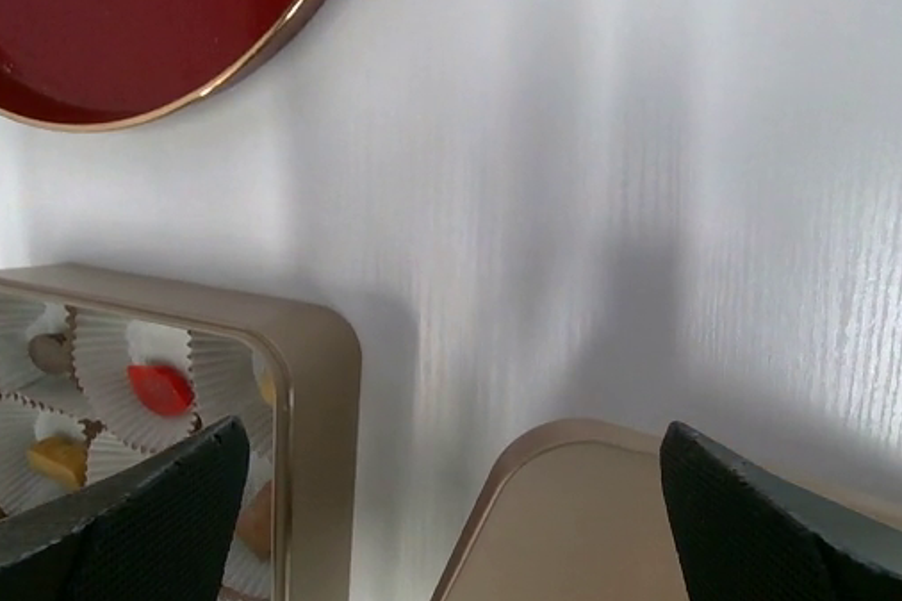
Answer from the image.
Input: Based on the image, should the gripper go left or right to approach the plate located at (79, 25)? Return JSON.
Output: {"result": "left"}
Input: Going sideways, which direction moves the gripper away from the small brown chocolate located at (47, 350): right or left? Return JSON.
Output: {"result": "right"}
Input: To put the plate located at (79, 25) at the small brown chocolate located at (47, 350), which way in the frame must it move? Answer with up or down. Return JSON.
Output: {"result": "down"}
